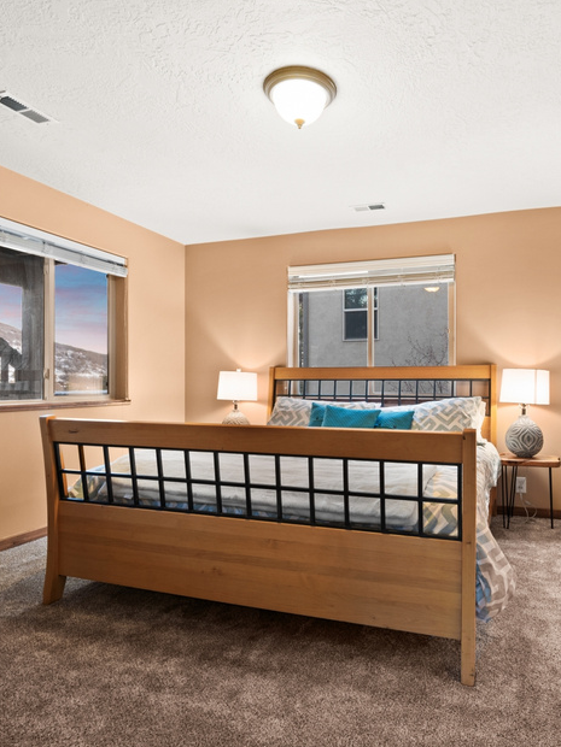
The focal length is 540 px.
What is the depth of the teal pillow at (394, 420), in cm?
391.8
